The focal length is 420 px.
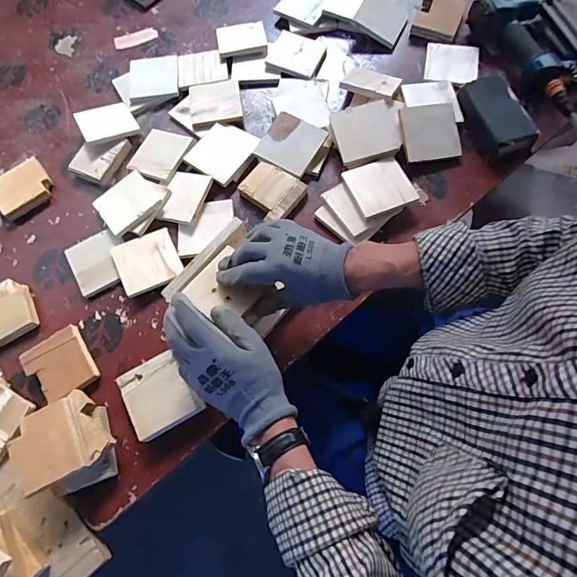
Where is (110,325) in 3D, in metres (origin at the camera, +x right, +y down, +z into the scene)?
(-0.264, 0.055, 0.621)

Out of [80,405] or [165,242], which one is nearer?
[80,405]

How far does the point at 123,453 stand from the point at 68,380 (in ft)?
0.417

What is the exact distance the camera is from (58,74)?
0.800m

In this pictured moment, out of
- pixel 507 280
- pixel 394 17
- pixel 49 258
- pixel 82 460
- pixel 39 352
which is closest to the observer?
pixel 507 280

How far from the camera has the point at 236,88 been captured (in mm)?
753

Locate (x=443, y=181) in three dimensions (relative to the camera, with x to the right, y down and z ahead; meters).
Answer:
(0.248, -0.171, 0.671)

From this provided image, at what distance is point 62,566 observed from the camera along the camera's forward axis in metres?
0.516

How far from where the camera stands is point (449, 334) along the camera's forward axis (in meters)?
0.464

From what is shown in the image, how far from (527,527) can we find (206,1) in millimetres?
983

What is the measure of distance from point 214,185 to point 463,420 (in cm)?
50.7

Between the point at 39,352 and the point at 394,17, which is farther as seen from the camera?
the point at 394,17

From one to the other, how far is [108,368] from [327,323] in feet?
1.048

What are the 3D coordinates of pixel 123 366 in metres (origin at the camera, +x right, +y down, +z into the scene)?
(-0.235, 0.111, 0.598)

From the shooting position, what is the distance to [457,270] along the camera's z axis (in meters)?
0.457

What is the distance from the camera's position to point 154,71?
75.9 cm

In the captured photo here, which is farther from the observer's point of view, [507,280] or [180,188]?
[180,188]

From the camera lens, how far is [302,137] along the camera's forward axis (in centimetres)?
69.0

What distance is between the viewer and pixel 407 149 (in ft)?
2.224

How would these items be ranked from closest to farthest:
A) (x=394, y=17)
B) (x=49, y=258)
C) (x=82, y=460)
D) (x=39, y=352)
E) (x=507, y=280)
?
1. (x=507, y=280)
2. (x=82, y=460)
3. (x=39, y=352)
4. (x=49, y=258)
5. (x=394, y=17)

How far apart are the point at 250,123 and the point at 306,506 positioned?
0.605 metres

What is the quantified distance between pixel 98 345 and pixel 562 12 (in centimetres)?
98.1

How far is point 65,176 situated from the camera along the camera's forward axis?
0.720 m
